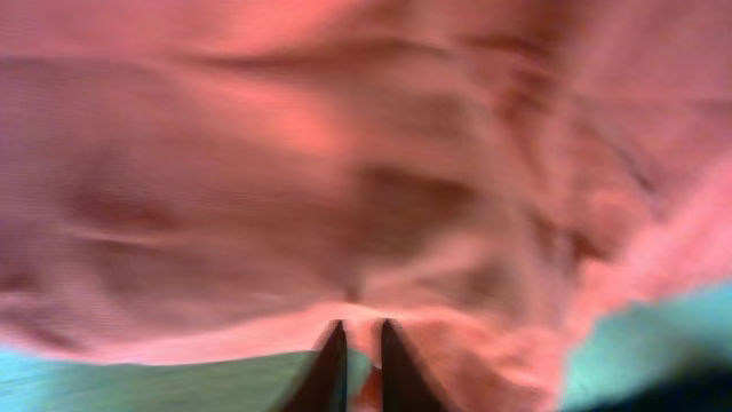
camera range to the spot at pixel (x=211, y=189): 96 mm
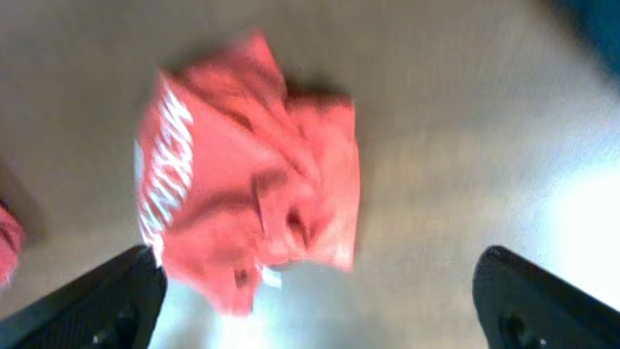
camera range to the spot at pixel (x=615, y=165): 311 mm
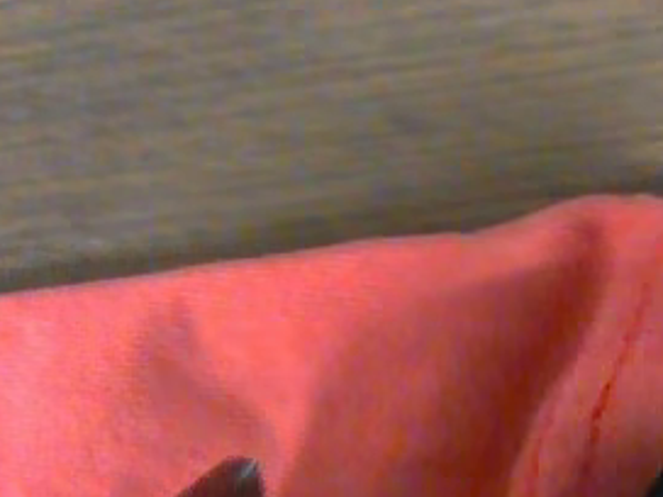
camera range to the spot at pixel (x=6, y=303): 118 mm
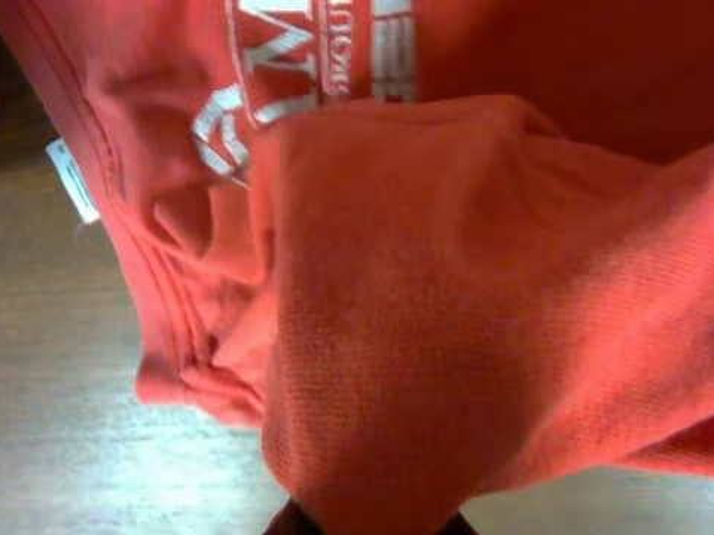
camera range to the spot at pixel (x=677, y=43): 142 mm
